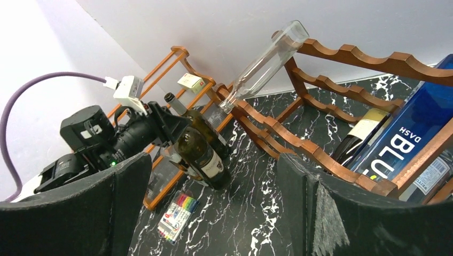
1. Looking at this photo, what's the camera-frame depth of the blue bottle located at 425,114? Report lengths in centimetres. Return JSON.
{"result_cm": 35.7}
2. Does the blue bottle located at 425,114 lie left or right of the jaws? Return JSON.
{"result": "right"}
